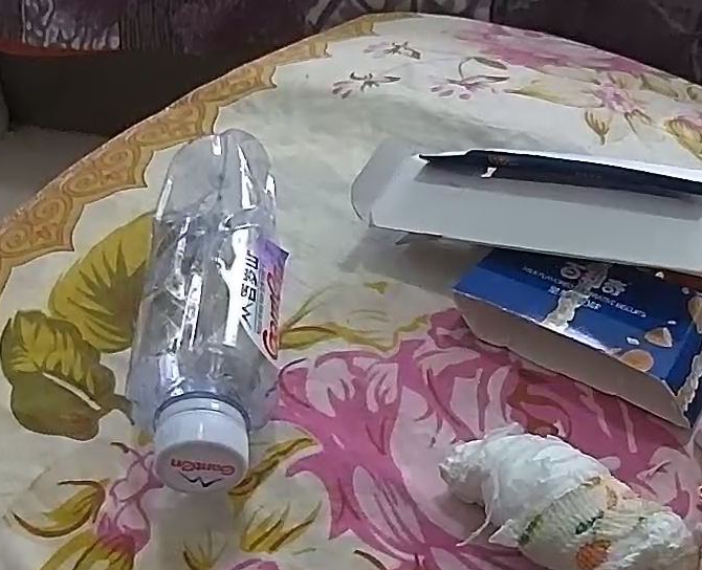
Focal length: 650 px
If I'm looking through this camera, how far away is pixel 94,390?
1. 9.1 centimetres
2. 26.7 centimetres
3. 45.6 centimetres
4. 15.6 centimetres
2

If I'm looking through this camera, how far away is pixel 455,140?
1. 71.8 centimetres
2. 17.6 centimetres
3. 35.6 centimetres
3

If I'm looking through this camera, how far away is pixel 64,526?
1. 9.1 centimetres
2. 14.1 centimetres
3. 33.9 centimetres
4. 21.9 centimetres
4

